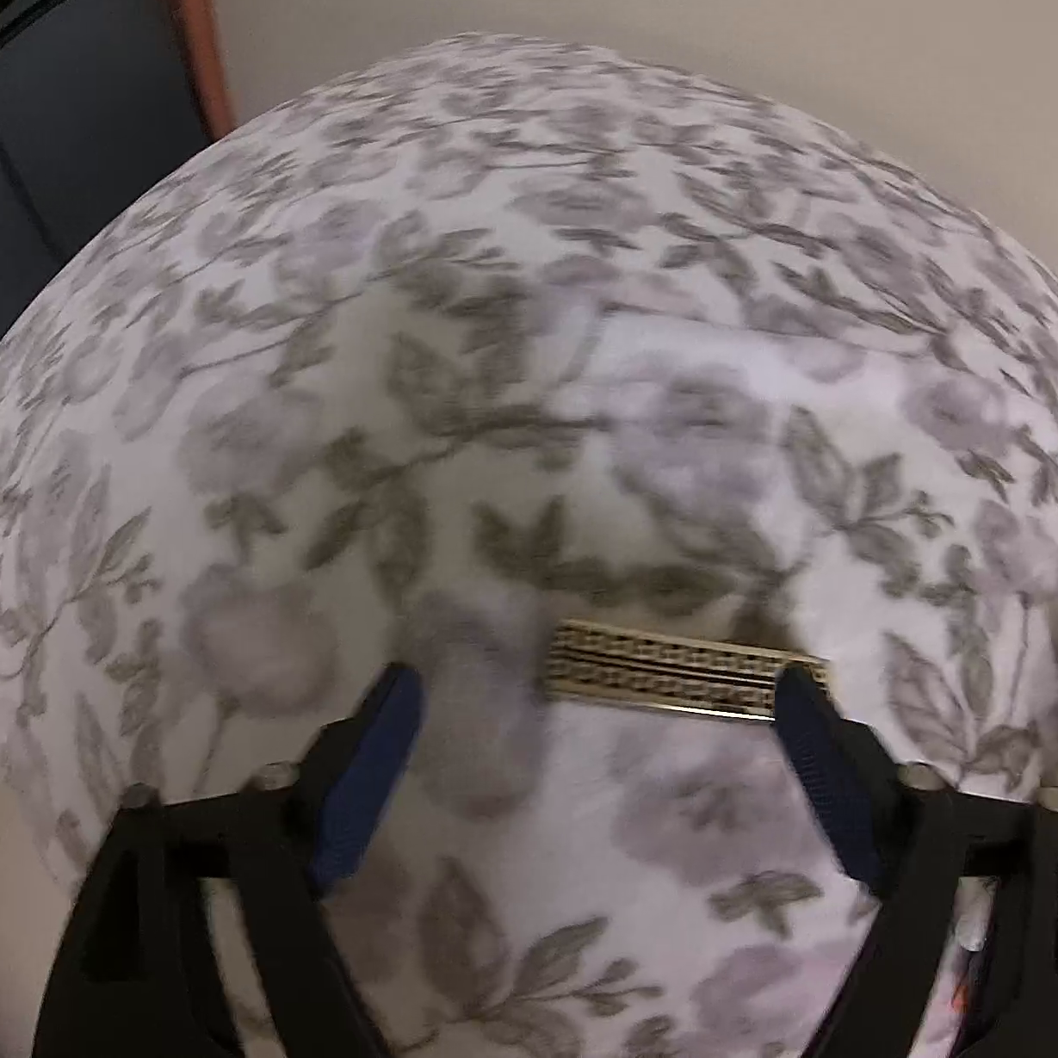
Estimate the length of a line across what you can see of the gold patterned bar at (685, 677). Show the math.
Physical span ≈ 2.2 cm
Edge pixels: (681, 712), (691, 638)
Span in pixels = √((691 − 681)² + (712 − 638)²) = 75 px
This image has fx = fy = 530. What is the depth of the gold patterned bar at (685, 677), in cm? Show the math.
Depth = focal length × physical span / span in pixels = 530 × 2.2 / 75 = 15.5 cm
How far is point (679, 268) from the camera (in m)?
0.22
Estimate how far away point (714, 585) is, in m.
0.16
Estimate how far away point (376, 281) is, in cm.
20.4
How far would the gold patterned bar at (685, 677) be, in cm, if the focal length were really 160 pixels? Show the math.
Depth = focal length × physical span / span in pixels = 160 × 2.2 / 75 = 4.7 cm
